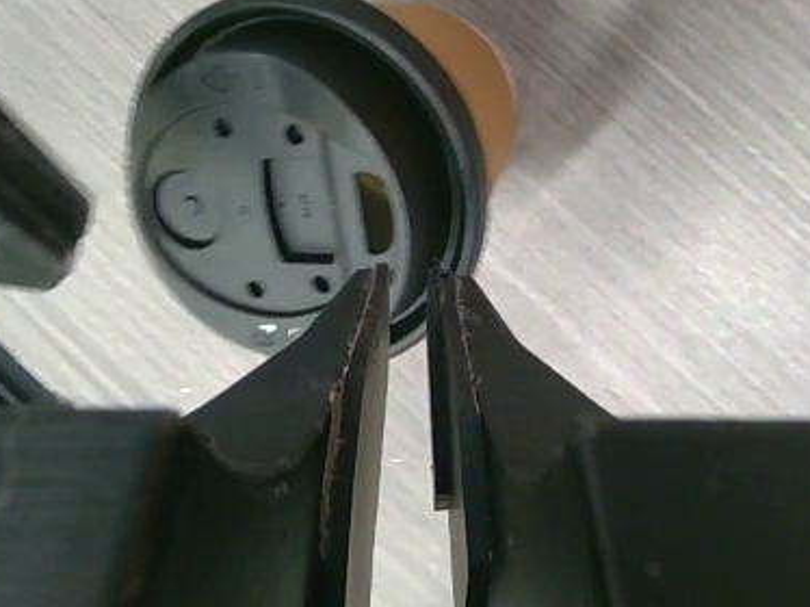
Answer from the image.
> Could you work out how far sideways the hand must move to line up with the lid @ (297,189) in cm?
2.4 centimeters to the left
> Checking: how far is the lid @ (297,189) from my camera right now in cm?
~17.6 centimeters
